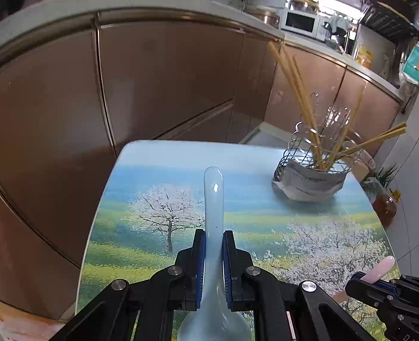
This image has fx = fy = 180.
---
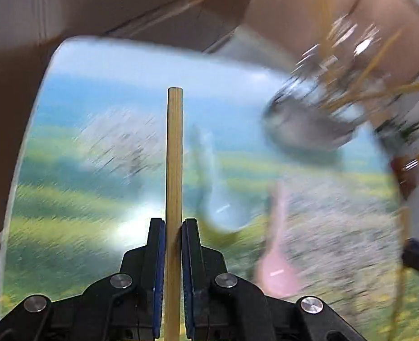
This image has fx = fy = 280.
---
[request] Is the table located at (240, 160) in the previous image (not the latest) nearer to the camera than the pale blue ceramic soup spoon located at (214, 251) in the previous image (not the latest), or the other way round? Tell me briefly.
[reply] The pale blue ceramic soup spoon sits closer.
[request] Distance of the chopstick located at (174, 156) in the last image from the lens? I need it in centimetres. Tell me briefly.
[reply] Depth: 13.2 cm.
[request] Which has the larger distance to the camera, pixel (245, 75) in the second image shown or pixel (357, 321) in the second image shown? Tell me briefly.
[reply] Pixel (245, 75) in the second image shown.
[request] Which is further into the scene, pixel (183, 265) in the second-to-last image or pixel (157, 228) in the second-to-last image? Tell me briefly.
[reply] Pixel (157, 228) in the second-to-last image is farther.
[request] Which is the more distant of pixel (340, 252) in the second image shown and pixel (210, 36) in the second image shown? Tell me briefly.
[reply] Pixel (210, 36) in the second image shown sits farther back.
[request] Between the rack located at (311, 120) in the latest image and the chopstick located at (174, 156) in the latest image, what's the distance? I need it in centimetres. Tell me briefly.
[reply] My estimate is 28.2 cm.
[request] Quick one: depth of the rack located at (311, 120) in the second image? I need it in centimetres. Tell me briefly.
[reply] About 35.9 cm from the camera.
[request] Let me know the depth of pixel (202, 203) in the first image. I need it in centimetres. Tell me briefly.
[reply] It's about 29.9 cm away.
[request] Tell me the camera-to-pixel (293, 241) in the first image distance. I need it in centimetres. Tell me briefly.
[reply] About 25.8 cm from the camera.
